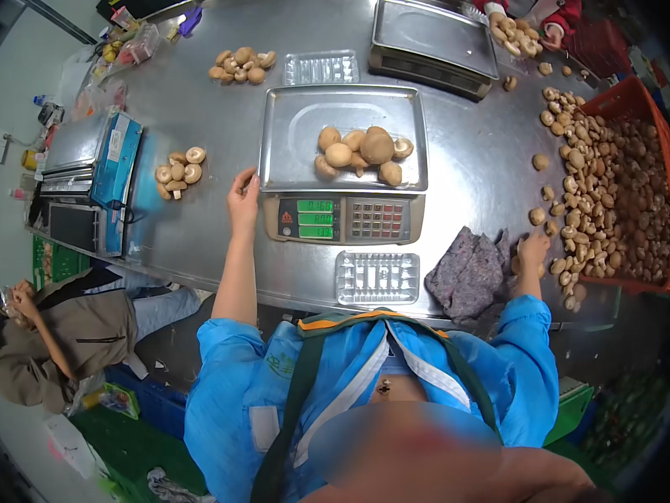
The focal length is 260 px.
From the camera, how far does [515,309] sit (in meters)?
0.396

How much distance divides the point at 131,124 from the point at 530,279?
115.2 cm

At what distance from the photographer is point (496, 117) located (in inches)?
22.26

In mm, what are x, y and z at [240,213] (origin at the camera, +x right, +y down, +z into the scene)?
(-157, -62, 407)

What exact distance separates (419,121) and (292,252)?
0.404 metres

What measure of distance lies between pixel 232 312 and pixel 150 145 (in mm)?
703

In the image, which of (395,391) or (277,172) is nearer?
(395,391)

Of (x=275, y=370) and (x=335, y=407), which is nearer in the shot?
(x=335, y=407)

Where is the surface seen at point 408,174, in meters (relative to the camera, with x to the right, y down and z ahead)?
(0.144, -0.146, 0.468)

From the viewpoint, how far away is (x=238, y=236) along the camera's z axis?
1.349ft

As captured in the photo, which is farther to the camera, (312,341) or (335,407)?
(312,341)

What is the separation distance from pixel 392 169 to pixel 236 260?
1.030 feet

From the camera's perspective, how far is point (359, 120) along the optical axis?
47.8cm

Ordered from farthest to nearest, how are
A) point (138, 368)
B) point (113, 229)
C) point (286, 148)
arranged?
point (138, 368), point (113, 229), point (286, 148)

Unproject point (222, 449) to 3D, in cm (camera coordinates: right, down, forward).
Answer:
(-8.8, 16.4, 14.9)

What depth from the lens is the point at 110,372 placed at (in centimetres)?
137.7

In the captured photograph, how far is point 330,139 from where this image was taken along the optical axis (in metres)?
0.446

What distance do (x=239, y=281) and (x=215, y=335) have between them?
0.342ft

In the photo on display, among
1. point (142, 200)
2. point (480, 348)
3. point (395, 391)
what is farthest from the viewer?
point (142, 200)

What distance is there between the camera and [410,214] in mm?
520

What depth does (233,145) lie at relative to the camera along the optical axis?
61.1 cm

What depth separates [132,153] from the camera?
1.910ft

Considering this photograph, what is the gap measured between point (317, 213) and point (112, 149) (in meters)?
0.642
